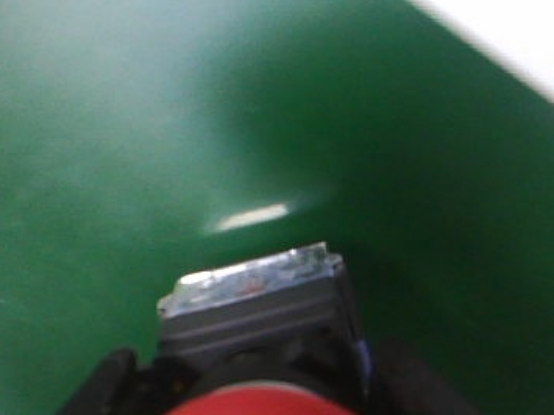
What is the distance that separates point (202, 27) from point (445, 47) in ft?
0.173

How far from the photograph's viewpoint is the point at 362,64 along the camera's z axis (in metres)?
0.168

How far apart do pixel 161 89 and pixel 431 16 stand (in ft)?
0.199

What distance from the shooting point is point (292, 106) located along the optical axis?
0.559ft

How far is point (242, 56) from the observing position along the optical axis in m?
0.168

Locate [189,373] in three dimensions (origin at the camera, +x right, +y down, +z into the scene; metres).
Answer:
(-0.012, 0.023, 0.108)

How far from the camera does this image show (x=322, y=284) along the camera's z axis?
11.4cm

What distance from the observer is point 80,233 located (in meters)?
0.177

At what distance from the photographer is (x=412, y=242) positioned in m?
0.176

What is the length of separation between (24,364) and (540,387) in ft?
0.400

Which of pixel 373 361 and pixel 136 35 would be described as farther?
pixel 136 35

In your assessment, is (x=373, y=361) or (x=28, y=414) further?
(x=28, y=414)

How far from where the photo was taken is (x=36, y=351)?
0.600ft

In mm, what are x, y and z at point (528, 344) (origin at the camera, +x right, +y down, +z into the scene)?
(58, 31, 180)

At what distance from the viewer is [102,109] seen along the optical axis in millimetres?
171

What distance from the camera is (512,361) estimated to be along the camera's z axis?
181 millimetres

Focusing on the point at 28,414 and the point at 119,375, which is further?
the point at 28,414

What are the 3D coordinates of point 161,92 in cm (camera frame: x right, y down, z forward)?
(-2.6, -2.6, 17.0)

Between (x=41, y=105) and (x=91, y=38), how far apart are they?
0.062 ft

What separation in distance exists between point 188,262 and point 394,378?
86 millimetres

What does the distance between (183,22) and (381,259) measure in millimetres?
69
